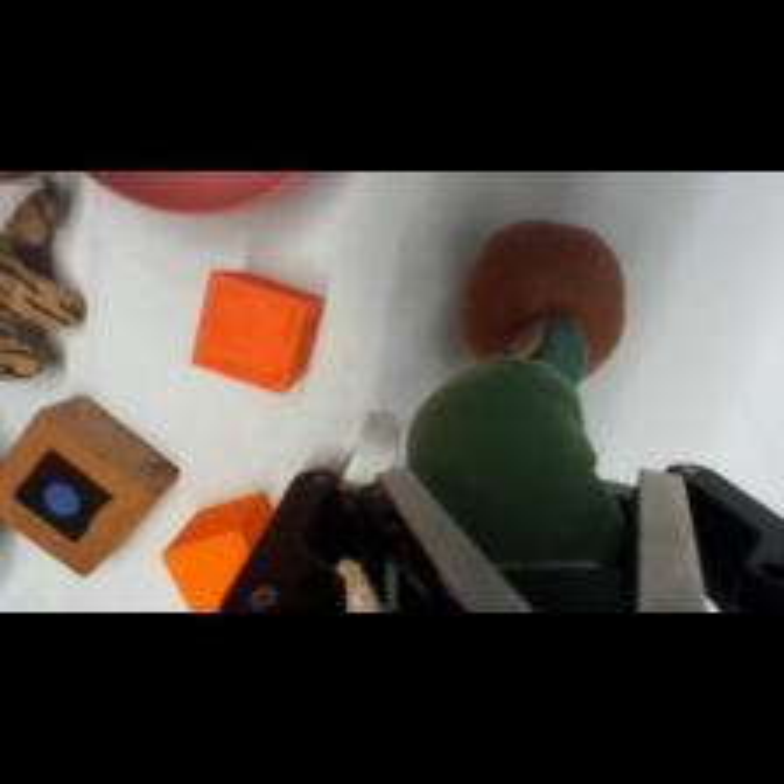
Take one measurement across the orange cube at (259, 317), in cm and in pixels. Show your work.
Real span ≈ 5.8 cm
Opposite edges: (239, 379), (271, 283)
Apparent span = √((271 - 239)² + (379 - 283)²) = 101 px
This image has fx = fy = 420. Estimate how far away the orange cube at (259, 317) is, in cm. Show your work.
Depth = focal length × real span / apparent span = 420 × 5.8 / 101 = 24.1 cm
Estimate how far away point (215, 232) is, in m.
0.271
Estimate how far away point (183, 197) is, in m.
0.227
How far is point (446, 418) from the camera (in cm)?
12.9
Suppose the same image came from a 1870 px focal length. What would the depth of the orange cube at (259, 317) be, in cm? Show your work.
Depth = focal length × real span / apparent span = 1870 × 5.8 / 101 = 107.4 cm
